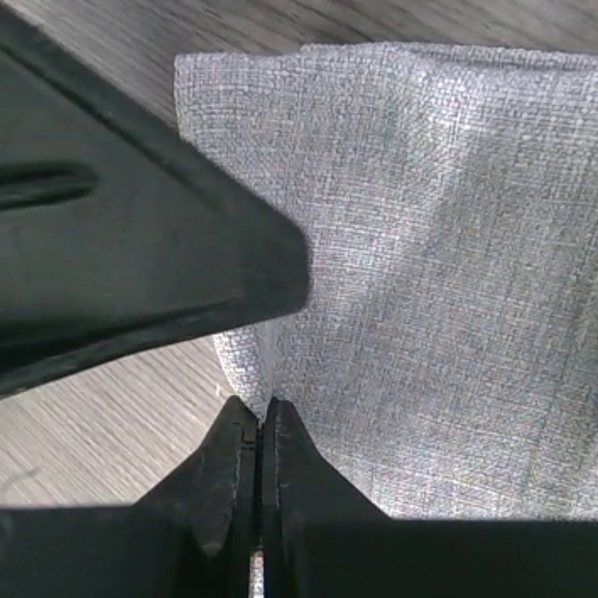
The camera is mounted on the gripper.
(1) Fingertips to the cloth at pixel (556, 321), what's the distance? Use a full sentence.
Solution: The separation between the fingertips and the cloth at pixel (556, 321) measures 6.5 cm.
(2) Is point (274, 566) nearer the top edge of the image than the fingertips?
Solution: No.
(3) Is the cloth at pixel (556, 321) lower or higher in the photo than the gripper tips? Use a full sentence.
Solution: In the photo, the cloth at pixel (556, 321) appears higher than the gripper tips.
